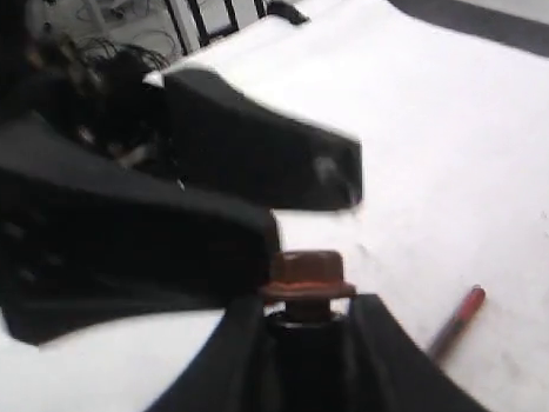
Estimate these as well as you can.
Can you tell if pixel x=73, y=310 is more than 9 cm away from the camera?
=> yes
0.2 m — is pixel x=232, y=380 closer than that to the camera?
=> yes
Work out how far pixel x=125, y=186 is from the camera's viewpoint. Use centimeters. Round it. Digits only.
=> 13
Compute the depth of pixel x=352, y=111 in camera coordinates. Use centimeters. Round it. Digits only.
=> 55
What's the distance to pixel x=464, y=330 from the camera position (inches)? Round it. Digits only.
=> 14
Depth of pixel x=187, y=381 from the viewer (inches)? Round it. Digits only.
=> 3
